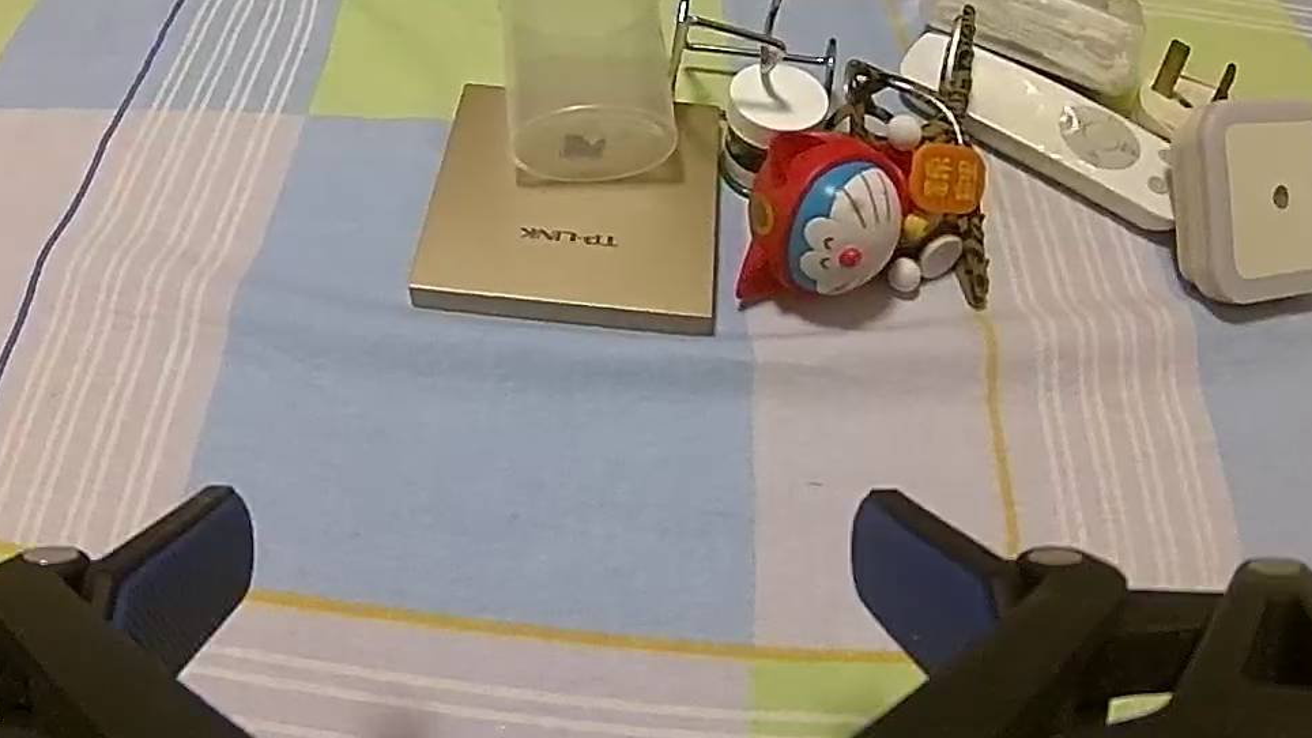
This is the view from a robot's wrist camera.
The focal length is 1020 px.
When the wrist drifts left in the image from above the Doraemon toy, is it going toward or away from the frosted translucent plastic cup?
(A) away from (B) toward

B

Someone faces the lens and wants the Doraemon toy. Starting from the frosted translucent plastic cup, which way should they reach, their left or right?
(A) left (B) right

A

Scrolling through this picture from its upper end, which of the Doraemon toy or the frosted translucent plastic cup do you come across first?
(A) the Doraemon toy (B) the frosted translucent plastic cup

B

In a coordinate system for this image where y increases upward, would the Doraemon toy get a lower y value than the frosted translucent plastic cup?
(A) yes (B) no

A

